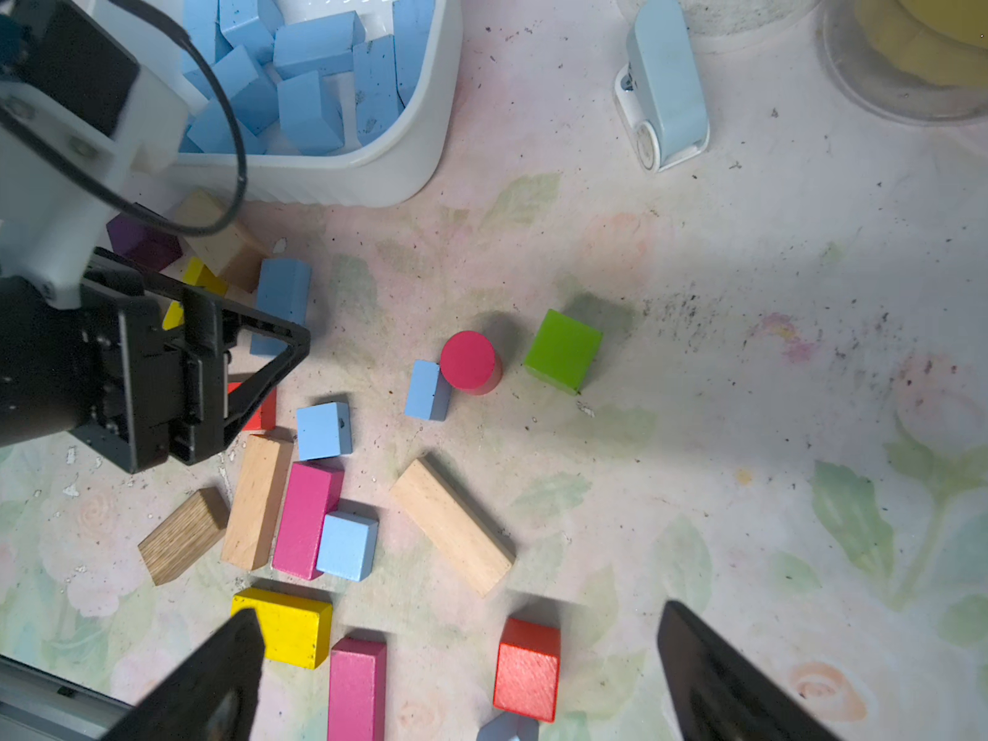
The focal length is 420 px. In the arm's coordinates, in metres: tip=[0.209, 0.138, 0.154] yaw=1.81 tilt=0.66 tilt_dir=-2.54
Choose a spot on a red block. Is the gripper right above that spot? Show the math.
Red block: pixel (528, 649)
Going straight down, the gripper lands at: (520, 520)
Offset right in the picture ≈ 0.006 m
Offset up in the picture ≈ -0.051 m
Picture right, in the arm's axes = (cos(yaw), sin(yaw)) = (cos(1.81), sin(1.81)) = (-0.237, 0.972)
Picture up, in the arm's axes = (-sin(yaw), cos(yaw)) = (-0.972, -0.237)
Move = offset right × picture right + offset up × picture up = 0.006 × (-0.237, 0.972) + (-0.051) × (-0.972, -0.237) = (0.048, 0.018) m
Goal = tip + move = (0.209, 0.138) + (0.048, 0.018) = (0.257, 0.156) m
Distance to move = √(0.048² + 0.018²) = 0.051 m
Lined up (within 0.02 m)? 0.051 ≥ 0.02, so no
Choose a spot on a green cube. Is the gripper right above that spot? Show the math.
Green cube: pixel (565, 343)
Going straight down, the gripper lands at: (520, 520)
Offset right in the picture ≈ 0.027 m
Offset up in the picture ≈ 0.085 m
Picture right, in the arm's axes = (cos(yaw), sin(yaw)) = (cos(1.81), sin(1.81)) = (-0.237, 0.972)
Picture up, in the arm's axes = (-sin(yaw), cos(yaw)) = (-0.972, -0.237)
Move = offset right × picture right + offset up × picture up = 0.027 × (-0.237, 0.972) + 0.085 × (-0.972, -0.237) = (-0.089, 0.006) m
Goal = tip + move = (0.209, 0.138) + (-0.089, 0.006) = (0.120, 0.144) m
Distance to move = √((-0.089)² + 0.006²) = 0.089 m
Lined up (within 0.02 m)? 0.089 ≥ 0.02, so no
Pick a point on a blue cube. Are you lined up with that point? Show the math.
Blue cube: pixel (347, 531)
Going straight down, the gripper lands at: (520, 520)
Offset right in the picture ≈ -0.097 m
Offset up in the picture ≈ -0.008 m
Picture right, in the arm's axes = (cos(yaw), sin(yaw)) = (cos(1.81), sin(1.81)) = (-0.237, 0.972)
Picture up, in the arm's axes = (-sin(yaw), cos(yaw)) = (-0.972, -0.237)
Move = offset right × picture right + offset up × picture up = -0.097 × (-0.237, 0.972) + (-0.008) × (-0.972, -0.237) = (0.031, -0.092) m
Goal = tip + move = (0.209, 0.138) + (0.031, -0.092) = (0.240, 0.046) m
Distance to move = √(0.031² + (-0.092)²) = 0.097 m
Lined up (within 0.02 m)? 0.097 ≥ 0.02, so no
